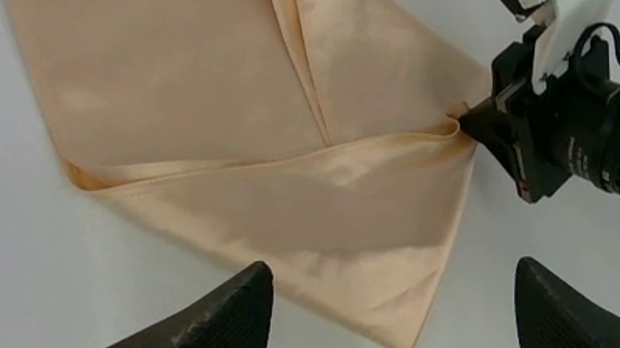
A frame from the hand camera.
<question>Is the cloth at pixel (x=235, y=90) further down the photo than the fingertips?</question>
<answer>No.</answer>
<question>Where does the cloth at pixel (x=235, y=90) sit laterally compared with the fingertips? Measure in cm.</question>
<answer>Left by 9.9 cm.</answer>
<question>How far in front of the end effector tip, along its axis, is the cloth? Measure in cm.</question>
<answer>21.9 cm.</answer>
